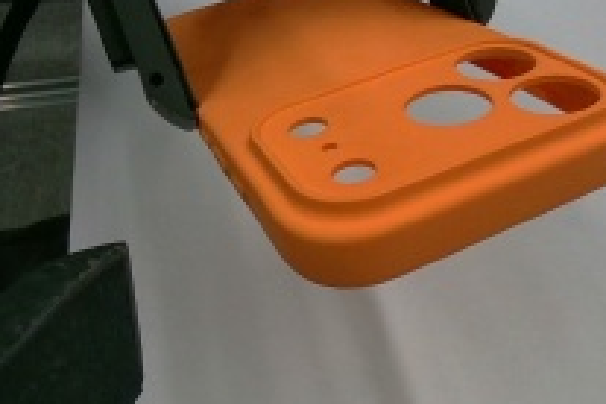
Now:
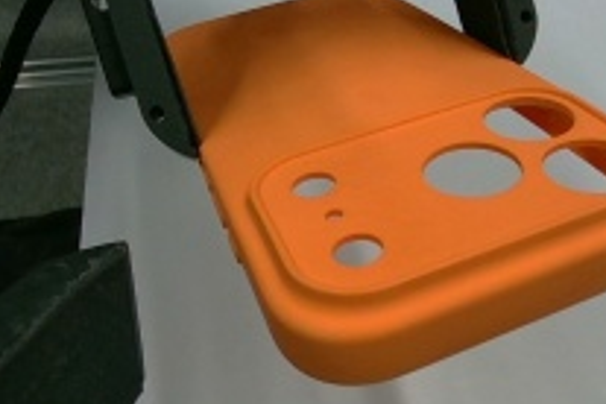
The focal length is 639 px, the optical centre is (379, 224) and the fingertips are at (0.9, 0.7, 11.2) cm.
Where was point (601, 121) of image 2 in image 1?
[560, 61]
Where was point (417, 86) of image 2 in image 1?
[391, 46]
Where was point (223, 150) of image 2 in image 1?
[221, 109]
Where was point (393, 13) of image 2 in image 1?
out of view
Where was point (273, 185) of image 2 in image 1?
[271, 130]
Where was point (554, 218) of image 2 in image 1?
[525, 133]
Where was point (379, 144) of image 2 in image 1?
[363, 92]
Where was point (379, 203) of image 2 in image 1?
[368, 136]
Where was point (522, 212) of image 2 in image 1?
[496, 132]
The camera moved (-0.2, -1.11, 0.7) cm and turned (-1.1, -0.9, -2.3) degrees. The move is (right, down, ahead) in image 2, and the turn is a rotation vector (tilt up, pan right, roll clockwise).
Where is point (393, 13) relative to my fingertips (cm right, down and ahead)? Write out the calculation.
Match in image 1: out of view, so can't triangulate
Depth by eye ≈ 17.8 cm
Right of the camera = (x - centre x) × depth / focal length = (393 - 379) × 17.8 / 639 = 0.4 cm
Down from the camera = (y - centre y) × depth / focal length = (13 - 224) × 17.8 / 639 = -5.9 cm
From the fingertips = (right, down, depth) - fingertips = (0.4, -5.9, 17.8) - (0.9, 0.7, 11.2) = (-0.5, -6.6, 6.6) cm
Between the fingers? no
